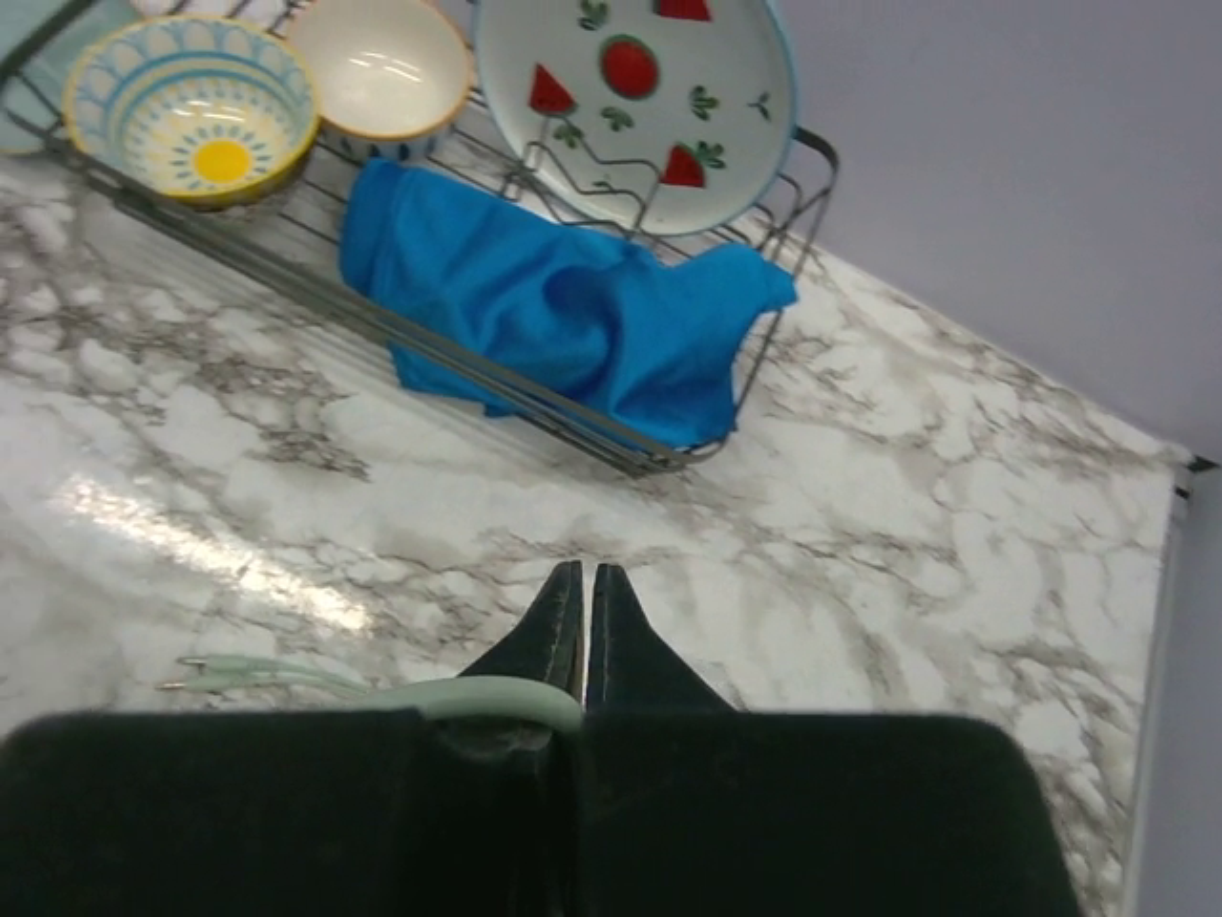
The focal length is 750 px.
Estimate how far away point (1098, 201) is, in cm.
47.0
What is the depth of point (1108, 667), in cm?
54.1
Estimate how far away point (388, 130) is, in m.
0.47
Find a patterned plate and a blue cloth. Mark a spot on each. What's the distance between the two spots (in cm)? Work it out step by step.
Patterned plate: pixel (676, 85), depth ≈ 44.7 cm
Blue cloth: pixel (634, 335), depth ≈ 38.7 cm
Gap in the image plane ≈ 16.3 cm
Depth gap = 44.7 − 38.7 = 6.0 cm
Total distance = √(gap in the image plane² + depth gap²) = √(16.3² + 6.0²) = 17.4 cm
